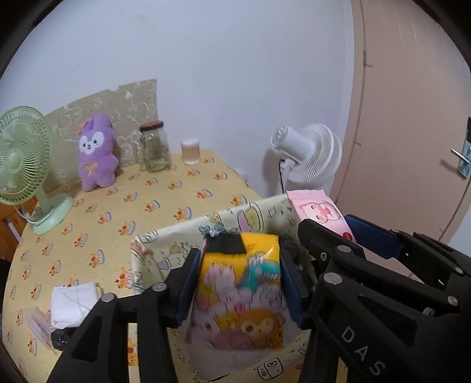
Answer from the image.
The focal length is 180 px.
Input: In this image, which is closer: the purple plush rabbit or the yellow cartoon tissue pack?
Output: the yellow cartoon tissue pack
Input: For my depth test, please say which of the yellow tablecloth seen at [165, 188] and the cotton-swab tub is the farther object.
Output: the cotton-swab tub
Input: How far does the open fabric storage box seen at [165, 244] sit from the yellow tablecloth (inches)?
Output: approx. 10.8 inches
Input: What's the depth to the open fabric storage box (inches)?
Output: approx. 6.7 inches
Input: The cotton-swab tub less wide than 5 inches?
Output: yes
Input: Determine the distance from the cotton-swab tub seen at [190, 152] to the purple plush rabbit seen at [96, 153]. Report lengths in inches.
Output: approx. 11.3 inches
